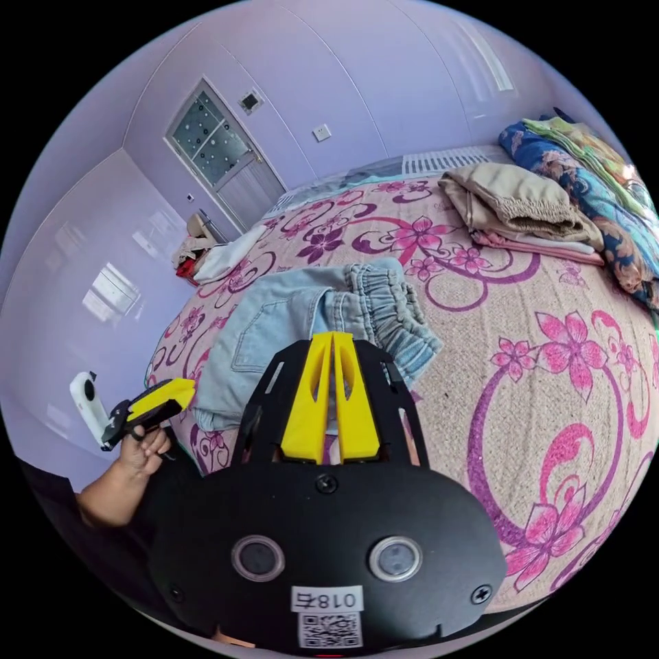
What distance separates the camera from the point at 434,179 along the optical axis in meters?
0.517

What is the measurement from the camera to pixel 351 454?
0.192ft

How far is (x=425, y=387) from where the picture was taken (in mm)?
210

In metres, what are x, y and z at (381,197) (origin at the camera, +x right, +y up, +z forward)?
(0.172, 0.476, 0.559)

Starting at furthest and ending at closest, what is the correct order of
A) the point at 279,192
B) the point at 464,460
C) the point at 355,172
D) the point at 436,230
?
the point at 279,192 > the point at 355,172 > the point at 436,230 > the point at 464,460

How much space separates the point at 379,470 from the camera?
0.048m

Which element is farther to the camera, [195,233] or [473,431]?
[195,233]

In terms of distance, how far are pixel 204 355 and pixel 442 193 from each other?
32.83 inches

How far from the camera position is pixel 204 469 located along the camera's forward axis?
0.936ft

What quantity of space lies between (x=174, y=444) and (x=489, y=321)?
730 millimetres

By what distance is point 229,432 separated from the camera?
290 millimetres

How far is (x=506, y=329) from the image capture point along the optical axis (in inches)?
7.63

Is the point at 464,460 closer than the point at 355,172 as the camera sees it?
Yes

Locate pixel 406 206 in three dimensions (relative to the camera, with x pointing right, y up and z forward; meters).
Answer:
(0.212, 0.365, 0.459)

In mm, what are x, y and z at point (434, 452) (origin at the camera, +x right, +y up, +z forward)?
(107, -122, 164)

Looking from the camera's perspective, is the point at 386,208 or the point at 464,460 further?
the point at 386,208

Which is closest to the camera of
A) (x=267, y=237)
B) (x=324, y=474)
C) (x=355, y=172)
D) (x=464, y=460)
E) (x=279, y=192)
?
(x=324, y=474)

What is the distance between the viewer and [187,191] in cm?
152.8

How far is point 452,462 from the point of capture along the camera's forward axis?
14.9cm

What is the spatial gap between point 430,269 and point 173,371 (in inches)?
29.82

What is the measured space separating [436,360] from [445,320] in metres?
0.062

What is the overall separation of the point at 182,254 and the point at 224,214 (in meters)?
0.737

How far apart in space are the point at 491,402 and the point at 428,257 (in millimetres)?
271
